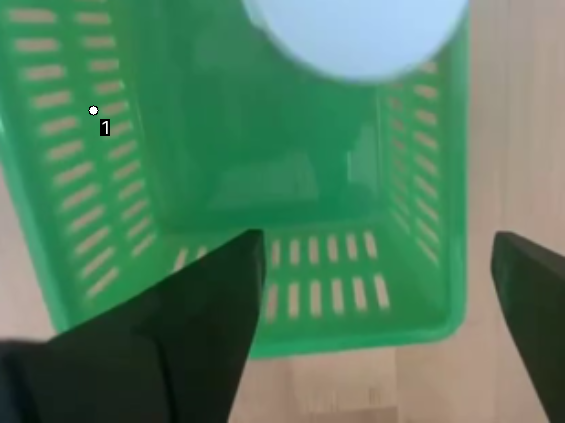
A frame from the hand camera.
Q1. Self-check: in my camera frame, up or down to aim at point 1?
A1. up

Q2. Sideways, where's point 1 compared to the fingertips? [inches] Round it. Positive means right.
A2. -3

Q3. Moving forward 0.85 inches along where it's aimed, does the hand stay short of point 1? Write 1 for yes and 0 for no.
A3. 1

